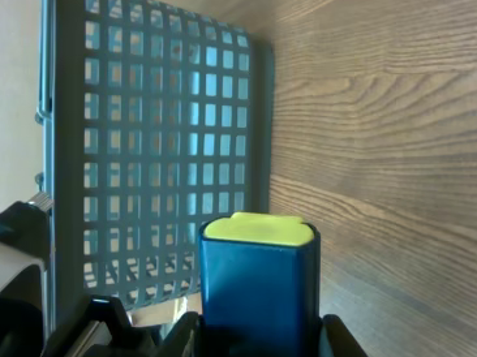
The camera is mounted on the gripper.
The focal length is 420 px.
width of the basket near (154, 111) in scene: 27.2 cm.
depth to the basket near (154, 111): 47.8 cm.
